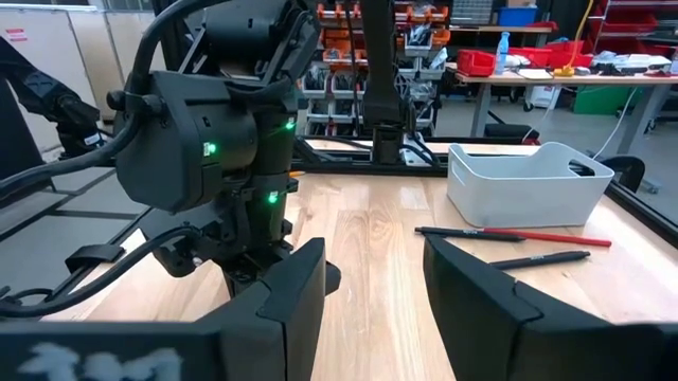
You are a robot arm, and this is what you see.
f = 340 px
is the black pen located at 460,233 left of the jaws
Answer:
Nope
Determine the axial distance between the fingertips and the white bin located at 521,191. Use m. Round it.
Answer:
I'd say 0.32 m.
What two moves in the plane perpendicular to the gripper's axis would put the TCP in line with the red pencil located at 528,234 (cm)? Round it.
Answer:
The gripper should go 24 cm right and 16 cm down.
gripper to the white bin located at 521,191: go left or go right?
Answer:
The white bin located at 521,191? right.
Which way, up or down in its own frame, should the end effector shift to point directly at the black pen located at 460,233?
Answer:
In the gripper frame, the vertical direction toward the black pen located at 460,233 is down.
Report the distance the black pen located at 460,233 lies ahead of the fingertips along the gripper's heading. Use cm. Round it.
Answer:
32 cm or so.
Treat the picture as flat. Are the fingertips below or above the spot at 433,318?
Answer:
In the picture, the fingertips are above the spot at 433,318.
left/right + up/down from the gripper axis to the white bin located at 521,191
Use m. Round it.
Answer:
To line the gripper up with the white bin located at 521,191 in its own frame, it should move 0.23 m right and 0.10 m down.
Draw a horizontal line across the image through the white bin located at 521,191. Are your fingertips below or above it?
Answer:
In the image, the fingertips are below the white bin located at 521,191.
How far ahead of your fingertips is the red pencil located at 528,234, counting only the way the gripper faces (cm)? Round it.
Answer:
Still 31 cm.
